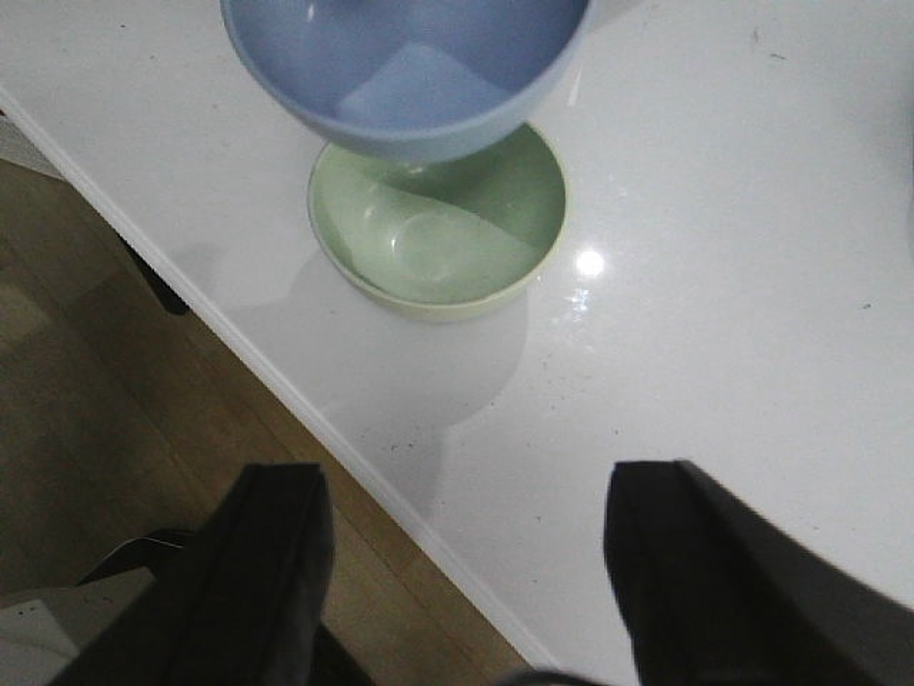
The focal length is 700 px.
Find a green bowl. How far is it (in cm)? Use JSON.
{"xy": [439, 242], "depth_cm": 39.7}
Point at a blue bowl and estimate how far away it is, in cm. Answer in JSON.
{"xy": [397, 79], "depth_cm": 30.9}
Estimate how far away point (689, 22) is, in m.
0.499
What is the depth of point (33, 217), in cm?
121.6
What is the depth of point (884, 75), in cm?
48.3
